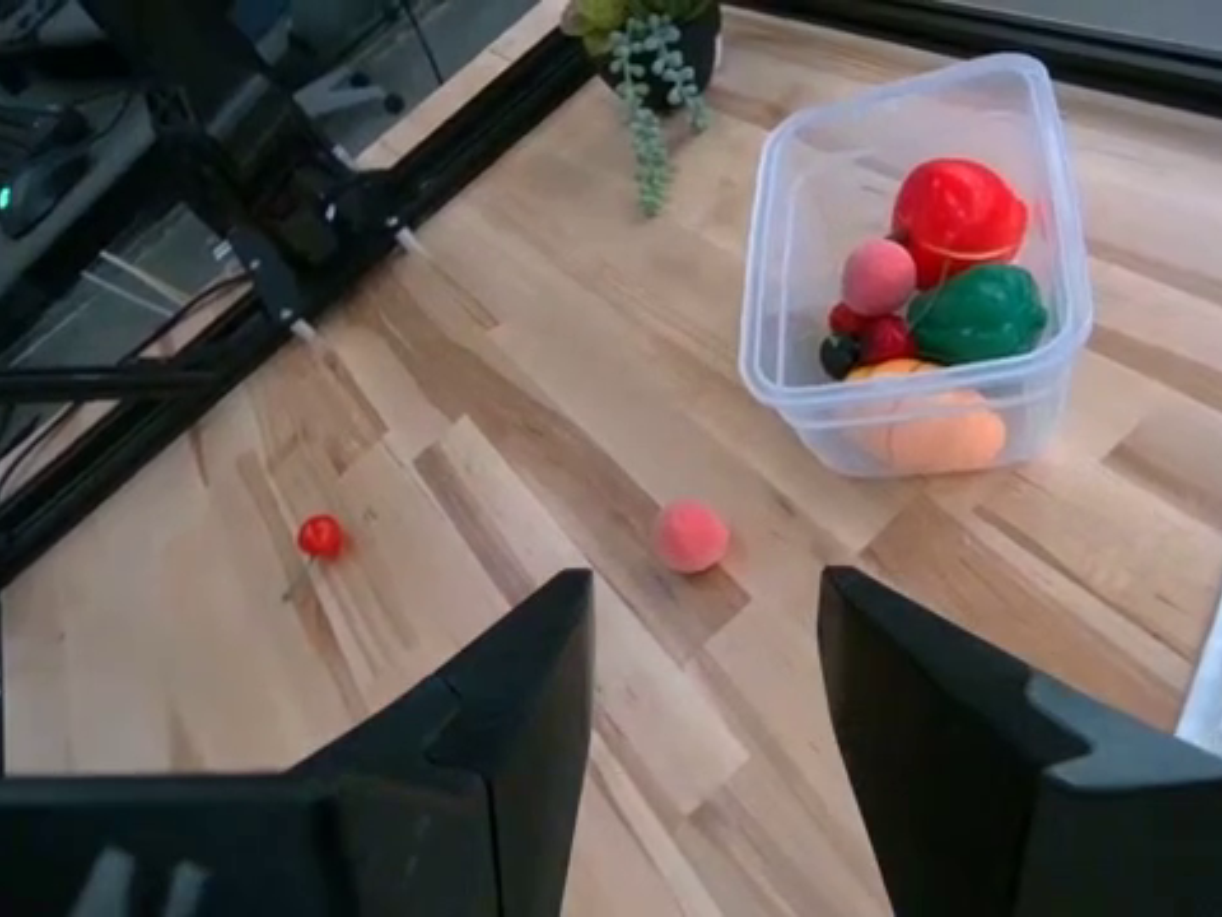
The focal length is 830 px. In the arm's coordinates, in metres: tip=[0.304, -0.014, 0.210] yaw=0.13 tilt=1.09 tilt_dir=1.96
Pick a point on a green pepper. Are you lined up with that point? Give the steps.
Green pepper: at (976, 319)
Where the gripper would land if lowered vertically: (980, 904)
Error right in the picture ≈ 0.054 m
Error up in the picture ≈ 0.200 m
Picture right, in the arm's axes = (cos(yaw), sin(yaw)) = (cos(0.13), sin(0.13)) = (0.992, 0.130)
Picture up, in the arm's axes = (-sin(yaw), cos(yaw)) = (-0.130, 0.992)
Move = error right * picture right + error up * picture up = 0.054 * (0.992, 0.130) + 0.200 * (-0.130, 0.992) = (0.028, 0.205) m
New position = tip + move = (0.304, -0.014) + (0.028, 0.205) = (0.332, 0.191) m
Length of the move = sqrt(0.028^2 + 0.205^2) = 0.207 m
Lined up (within 0.02 m)? 0.207 >= 0.02, so no
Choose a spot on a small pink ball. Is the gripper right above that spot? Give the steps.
Small pink ball: at (882, 271)
Where the gripper would land if lowered vertically: (980, 904)
Error right in the picture ≈ 0.024 m (as if seen from straight overhead; perspective puts the point's pixel left of the landing spot)
Error up in the picture ≈ 0.240 m
Picture right, in the arm's axes = (cos(yaw), sin(yaw)) = (cos(0.13), sin(0.13)) = (0.992, 0.130)
Picture up, in the arm's axes = (-sin(yaw), cos(yaw)) = (-0.130, 0.992)
Move = error right * picture right + error up * picture up = 0.024 * (0.992, 0.130) + 0.240 * (-0.130, 0.992) = (-0.007, 0.241) m
New position = tip + move = (0.304, -0.014) + (-0.007, 0.241) = (0.297, 0.227) m
Length of the move = sqrt((-0.007)^2 + 0.241^2) = 0.241 m
Lined up (within 0.02 m)? 0.241 >= 0.02, so no
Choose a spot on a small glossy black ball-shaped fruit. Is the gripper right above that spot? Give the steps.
Small glossy black ball-shaped fruit: at (841, 347)
Where the gripper would land if lowered vertically: (980, 904)
Error right in the picture ≈ -0.003 m
Error up in the picture ≈ 0.225 m
Picture right, in the arm's axes = (cos(yaw), sin(yaw)) = (cos(0.13), sin(0.13)) = (0.992, 0.130)
Picture up, in the arm's axes = (-sin(yaw), cos(yaw)) = (-0.130, 0.992)
Move = error right * picture right + error up * picture up = -0.003 * (0.992, 0.130) + 0.225 * (-0.130, 0.992) = (-0.032, 0.223) m
New position = tip + move = (0.304, -0.014) + (-0.032, 0.223) = (0.272, 0.209) m
Length of the move = sqrt((-0.032)^2 + 0.223^2) = 0.225 m
Lined up (within 0.02 m)? 0.225 >= 0.02, so no
